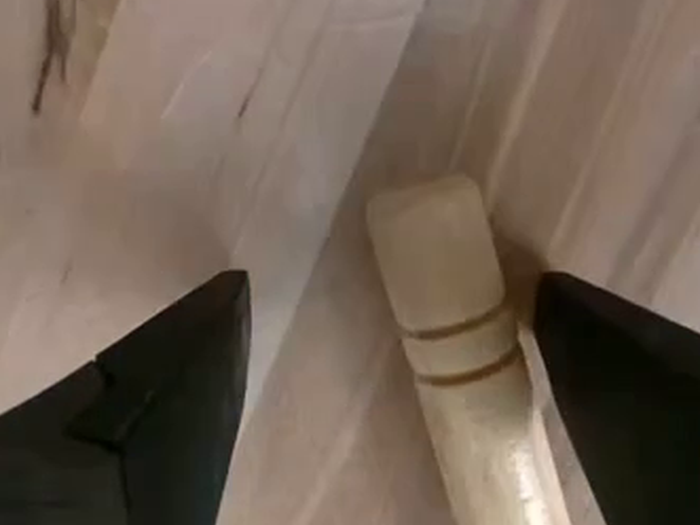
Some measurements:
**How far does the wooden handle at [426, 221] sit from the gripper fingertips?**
0.015 meters

